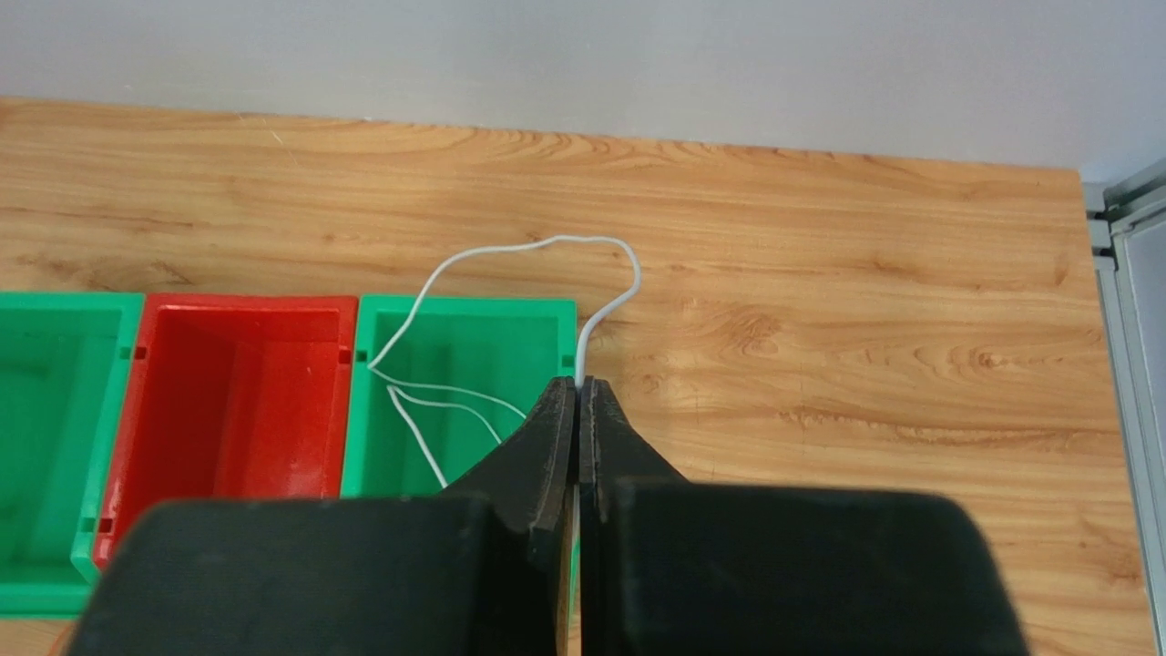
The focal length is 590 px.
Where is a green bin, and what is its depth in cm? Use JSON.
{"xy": [66, 331], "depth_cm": 36.9}
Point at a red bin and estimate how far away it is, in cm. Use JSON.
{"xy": [232, 426], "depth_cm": 38.1}
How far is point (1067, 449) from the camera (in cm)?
38.1
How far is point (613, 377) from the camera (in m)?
0.39
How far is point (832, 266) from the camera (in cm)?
41.3
